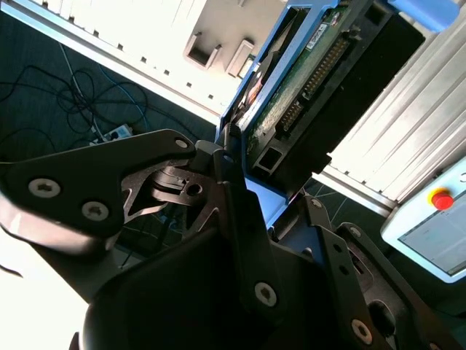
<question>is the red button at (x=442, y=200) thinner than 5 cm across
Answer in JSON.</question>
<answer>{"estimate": true}</answer>
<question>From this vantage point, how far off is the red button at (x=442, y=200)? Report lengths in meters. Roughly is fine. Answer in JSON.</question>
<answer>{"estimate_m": 0.48}</answer>
